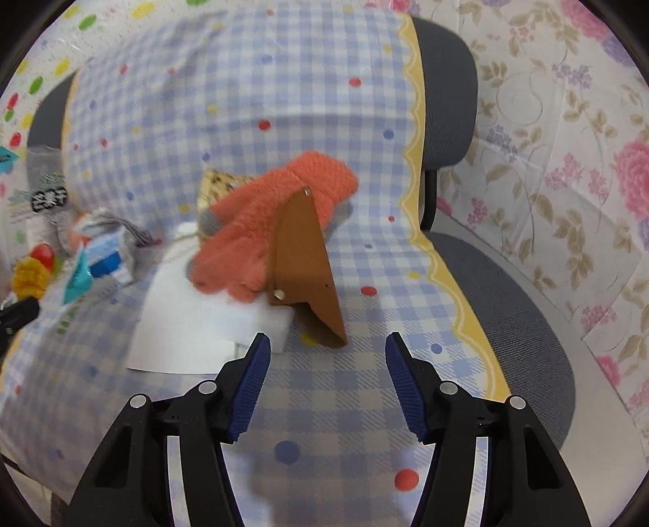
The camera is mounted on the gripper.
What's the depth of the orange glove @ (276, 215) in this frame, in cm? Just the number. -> 21
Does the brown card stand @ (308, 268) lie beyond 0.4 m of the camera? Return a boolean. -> false
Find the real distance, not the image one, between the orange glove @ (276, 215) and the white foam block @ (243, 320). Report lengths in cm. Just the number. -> 9
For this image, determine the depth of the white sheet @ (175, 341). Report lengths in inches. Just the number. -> 6
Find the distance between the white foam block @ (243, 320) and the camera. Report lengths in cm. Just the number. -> 16
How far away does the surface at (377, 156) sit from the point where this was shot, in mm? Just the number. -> 303
